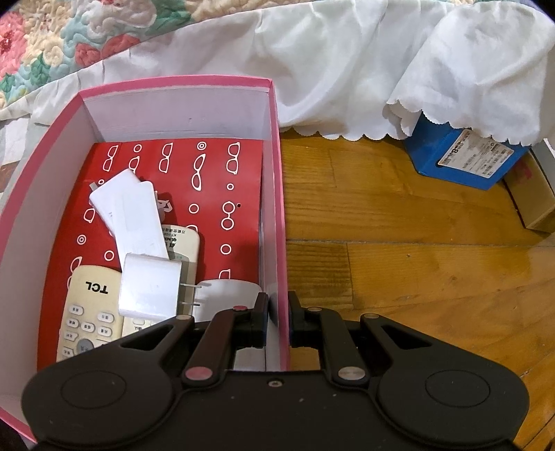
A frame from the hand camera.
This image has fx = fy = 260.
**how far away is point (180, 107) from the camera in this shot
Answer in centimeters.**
About 21.5 cm.

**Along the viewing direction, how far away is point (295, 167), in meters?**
It's 0.295 m away.

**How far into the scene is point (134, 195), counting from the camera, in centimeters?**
That's 19.3 cm.

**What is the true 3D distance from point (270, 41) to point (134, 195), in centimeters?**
~20.6 cm

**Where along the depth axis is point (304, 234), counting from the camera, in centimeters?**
About 25.4 cm.

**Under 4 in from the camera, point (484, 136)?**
no

